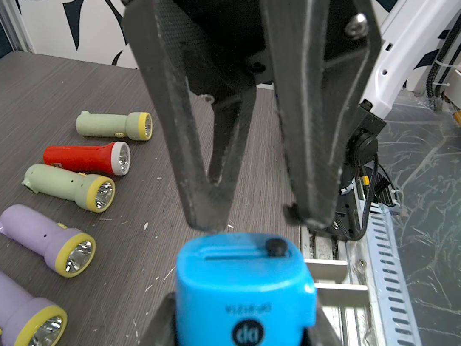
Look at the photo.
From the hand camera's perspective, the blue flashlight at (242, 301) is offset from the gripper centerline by 2.7 cm up.
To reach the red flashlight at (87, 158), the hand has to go left.
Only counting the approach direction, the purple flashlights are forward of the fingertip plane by 18.2 cm.
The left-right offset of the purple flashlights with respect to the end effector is 21.1 cm left.
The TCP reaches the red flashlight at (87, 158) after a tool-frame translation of 21.3 cm left, 11.2 cm down and 30.2 cm forward.
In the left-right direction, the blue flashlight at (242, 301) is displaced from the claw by 0.2 cm right.
